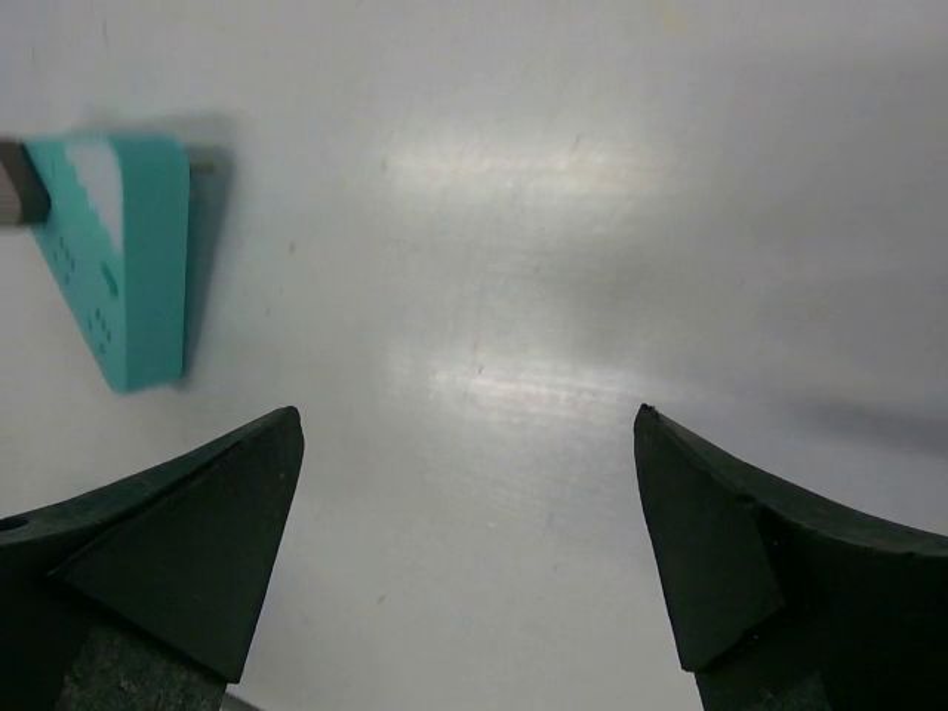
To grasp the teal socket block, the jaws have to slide left.
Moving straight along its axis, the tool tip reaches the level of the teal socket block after 5 inches.
